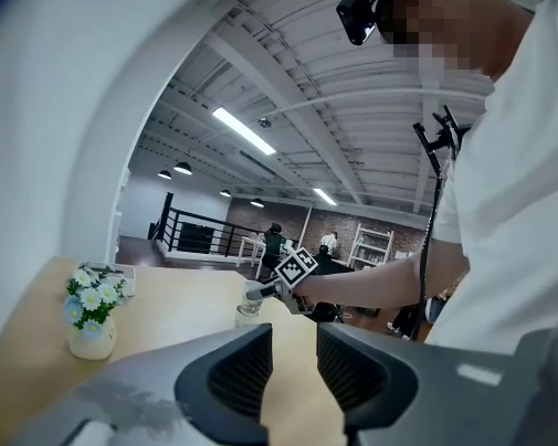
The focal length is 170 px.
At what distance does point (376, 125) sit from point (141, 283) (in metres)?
3.002

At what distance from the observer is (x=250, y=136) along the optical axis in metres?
2.522

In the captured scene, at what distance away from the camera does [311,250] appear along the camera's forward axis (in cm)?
475.5

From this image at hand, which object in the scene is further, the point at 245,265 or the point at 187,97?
the point at 245,265

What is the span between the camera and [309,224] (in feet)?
16.177

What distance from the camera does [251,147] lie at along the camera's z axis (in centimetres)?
382.3

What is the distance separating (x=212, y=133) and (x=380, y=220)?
5.005 metres

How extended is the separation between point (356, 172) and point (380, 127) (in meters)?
1.562

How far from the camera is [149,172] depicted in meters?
4.924

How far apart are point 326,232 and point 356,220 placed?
3.056ft

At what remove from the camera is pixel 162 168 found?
16.929 ft

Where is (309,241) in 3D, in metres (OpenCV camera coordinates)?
(0.911, 0.535, 4.825)

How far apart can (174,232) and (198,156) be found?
9.641 feet

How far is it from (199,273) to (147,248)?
3.406m

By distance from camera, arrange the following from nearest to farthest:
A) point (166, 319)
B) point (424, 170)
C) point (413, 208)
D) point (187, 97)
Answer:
point (166, 319) → point (424, 170) → point (187, 97) → point (413, 208)

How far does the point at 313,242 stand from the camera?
4.781 meters

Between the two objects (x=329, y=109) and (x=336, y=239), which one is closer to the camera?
(x=329, y=109)

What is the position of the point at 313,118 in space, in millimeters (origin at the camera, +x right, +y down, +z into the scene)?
(498, -1594, 2298)

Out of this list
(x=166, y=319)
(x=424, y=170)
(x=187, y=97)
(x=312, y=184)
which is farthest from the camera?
(x=312, y=184)

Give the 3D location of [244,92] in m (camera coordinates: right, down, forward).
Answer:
(-0.560, -2.074, 2.282)

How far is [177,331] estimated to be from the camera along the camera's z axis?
386mm

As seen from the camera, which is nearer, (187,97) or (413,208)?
(187,97)

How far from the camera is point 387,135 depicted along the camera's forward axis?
2121 mm
